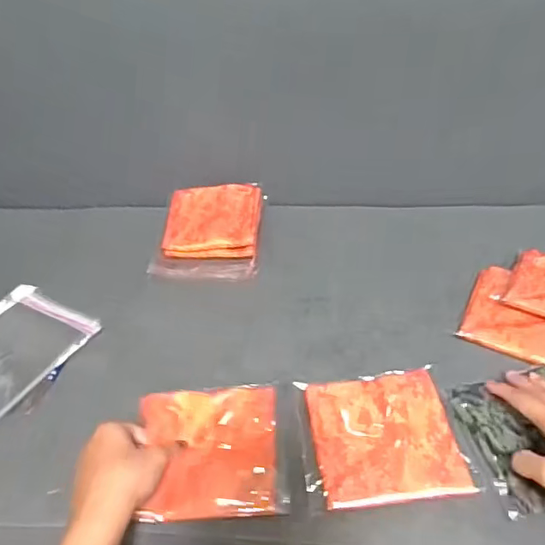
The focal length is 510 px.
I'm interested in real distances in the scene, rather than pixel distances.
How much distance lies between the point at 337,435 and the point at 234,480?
9.9 centimetres

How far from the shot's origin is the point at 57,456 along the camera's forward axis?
498 millimetres

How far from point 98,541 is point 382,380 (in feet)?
0.954

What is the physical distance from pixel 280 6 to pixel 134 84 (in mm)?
253

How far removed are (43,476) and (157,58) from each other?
1.808ft

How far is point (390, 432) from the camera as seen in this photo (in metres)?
0.460

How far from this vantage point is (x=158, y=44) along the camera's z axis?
0.716m

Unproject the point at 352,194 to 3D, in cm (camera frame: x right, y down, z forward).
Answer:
(12.1, -11.7, 76.9)

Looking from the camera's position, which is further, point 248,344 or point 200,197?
point 200,197

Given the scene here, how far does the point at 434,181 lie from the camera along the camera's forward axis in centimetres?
72.8

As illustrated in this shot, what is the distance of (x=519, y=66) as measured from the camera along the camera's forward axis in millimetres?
663

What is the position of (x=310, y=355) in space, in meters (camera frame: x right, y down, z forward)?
(0.041, 0.090, 0.553)

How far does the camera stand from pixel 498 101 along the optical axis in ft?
2.237

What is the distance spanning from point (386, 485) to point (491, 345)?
19.5 cm

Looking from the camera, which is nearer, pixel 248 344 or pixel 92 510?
pixel 92 510

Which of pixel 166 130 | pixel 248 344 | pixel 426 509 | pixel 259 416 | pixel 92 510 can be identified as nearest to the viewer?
pixel 92 510

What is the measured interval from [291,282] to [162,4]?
1.411 feet

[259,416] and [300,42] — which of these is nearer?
[259,416]

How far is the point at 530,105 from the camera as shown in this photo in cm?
65.3

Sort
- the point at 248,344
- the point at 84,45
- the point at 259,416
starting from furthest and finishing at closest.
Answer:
the point at 84,45, the point at 248,344, the point at 259,416

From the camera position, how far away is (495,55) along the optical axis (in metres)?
0.684

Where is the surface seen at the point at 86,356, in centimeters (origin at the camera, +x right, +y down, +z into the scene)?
(-20.5, 9.2, 56.2)

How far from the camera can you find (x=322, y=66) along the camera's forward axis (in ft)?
2.552
